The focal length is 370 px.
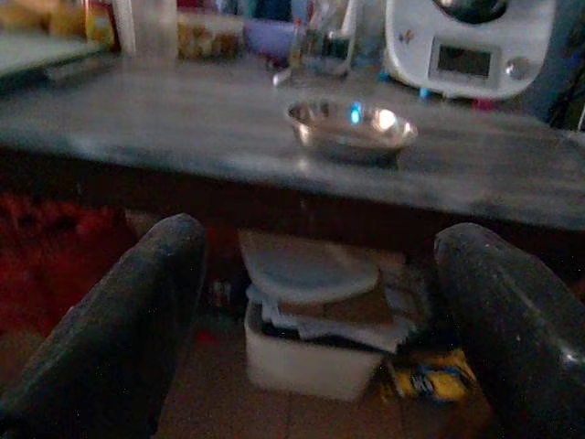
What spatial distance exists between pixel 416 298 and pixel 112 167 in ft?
2.404

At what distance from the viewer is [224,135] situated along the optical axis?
15.37 inches

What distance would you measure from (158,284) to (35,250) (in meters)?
0.637

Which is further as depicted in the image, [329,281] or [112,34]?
[329,281]

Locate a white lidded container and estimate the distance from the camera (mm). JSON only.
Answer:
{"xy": [310, 338], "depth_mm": 806}

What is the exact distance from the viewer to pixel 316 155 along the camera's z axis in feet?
1.207

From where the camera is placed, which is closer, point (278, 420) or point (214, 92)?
point (214, 92)

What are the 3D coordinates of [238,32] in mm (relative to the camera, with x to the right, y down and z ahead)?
(-101, -340, 688)

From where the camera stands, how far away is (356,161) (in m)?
0.352

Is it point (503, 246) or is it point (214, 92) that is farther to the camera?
point (214, 92)

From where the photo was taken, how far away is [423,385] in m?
0.899

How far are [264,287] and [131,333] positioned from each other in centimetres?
74.1

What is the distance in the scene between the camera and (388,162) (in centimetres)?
36.6

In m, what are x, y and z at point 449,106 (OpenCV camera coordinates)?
(0.266, -0.183, 0.623)

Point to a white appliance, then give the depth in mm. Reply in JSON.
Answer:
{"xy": [465, 46], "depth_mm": 647}

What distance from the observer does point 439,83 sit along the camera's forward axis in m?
0.642

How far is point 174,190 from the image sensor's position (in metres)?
0.350

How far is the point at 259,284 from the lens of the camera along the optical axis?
0.791 meters

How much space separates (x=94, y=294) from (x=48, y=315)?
65.3 cm
